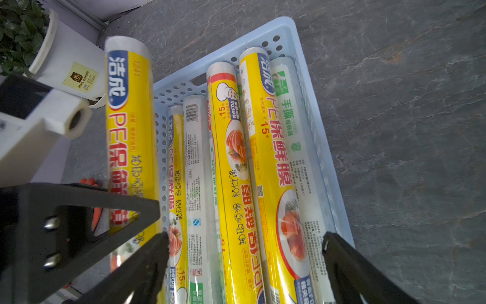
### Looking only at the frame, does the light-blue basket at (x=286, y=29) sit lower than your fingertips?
No.

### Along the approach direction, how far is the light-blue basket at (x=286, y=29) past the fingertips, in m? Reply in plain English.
Only counting the approach direction, the light-blue basket at (x=286, y=29) is forward of the fingertip plane by 0.175 m.

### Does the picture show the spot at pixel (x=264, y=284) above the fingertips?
No.

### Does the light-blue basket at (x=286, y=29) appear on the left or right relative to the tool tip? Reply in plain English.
In the photo, the light-blue basket at (x=286, y=29) is found to the right of the gripper.

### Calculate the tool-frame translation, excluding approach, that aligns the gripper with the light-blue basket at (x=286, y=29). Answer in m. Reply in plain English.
The in-plane displacement from the gripper axis to the light-blue basket at (x=286, y=29) amounts to 0.044 m to the right and 0.116 m up.

